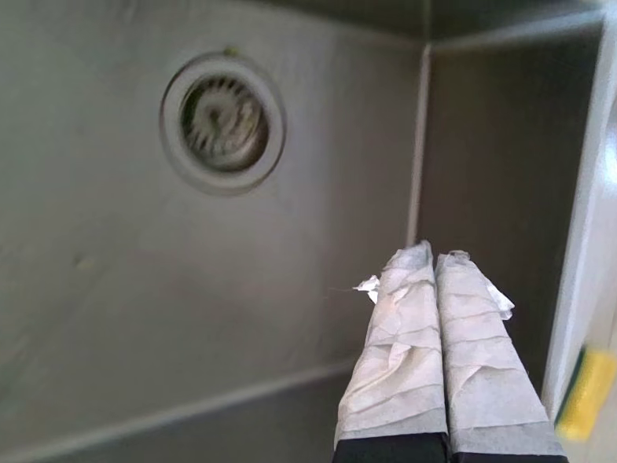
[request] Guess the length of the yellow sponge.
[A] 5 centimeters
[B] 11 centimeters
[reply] B
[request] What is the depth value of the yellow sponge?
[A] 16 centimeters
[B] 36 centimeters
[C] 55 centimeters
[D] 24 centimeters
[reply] C
